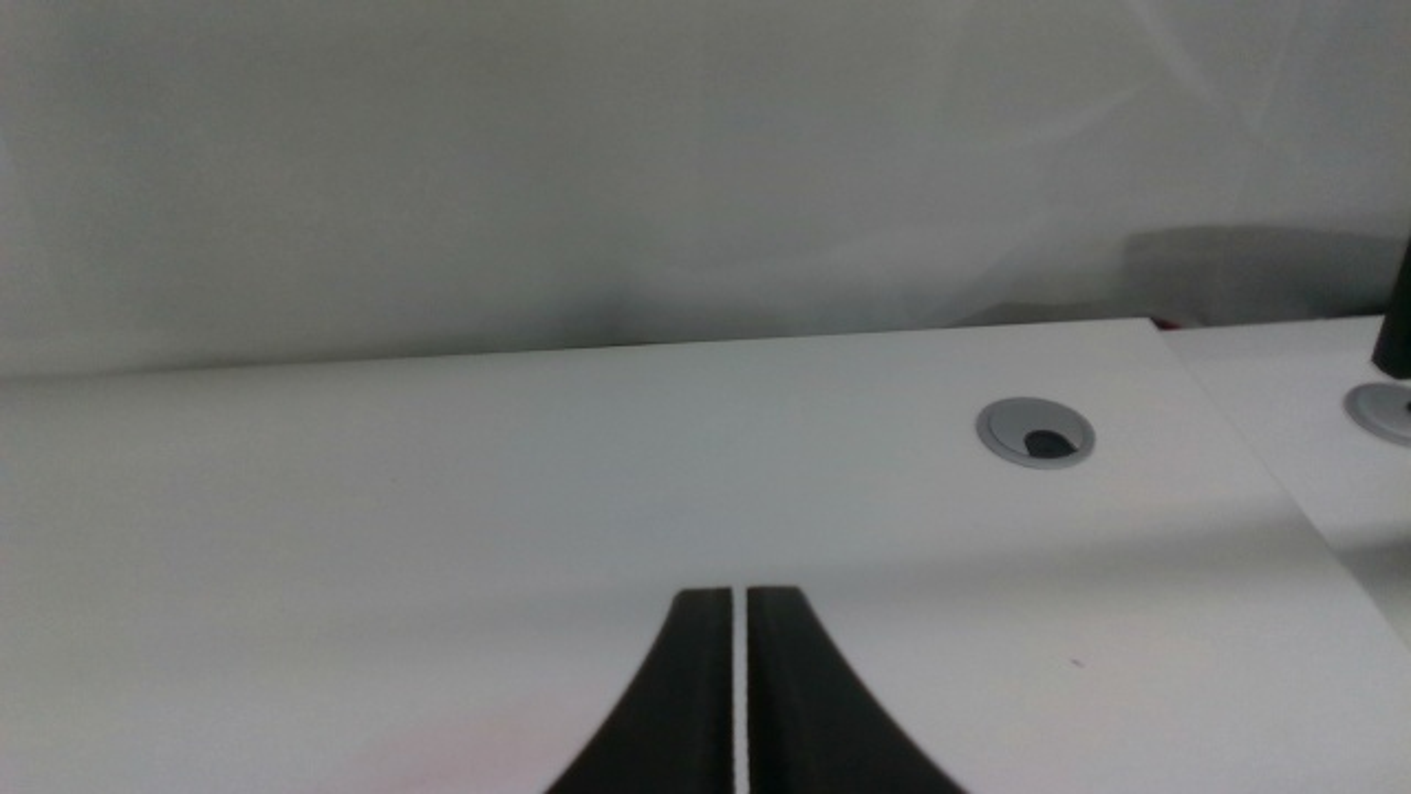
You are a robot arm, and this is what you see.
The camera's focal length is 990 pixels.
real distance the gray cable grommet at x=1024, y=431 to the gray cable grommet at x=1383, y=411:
20.0 cm
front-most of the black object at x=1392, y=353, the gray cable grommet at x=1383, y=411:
the black object
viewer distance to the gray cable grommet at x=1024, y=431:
50.4 cm
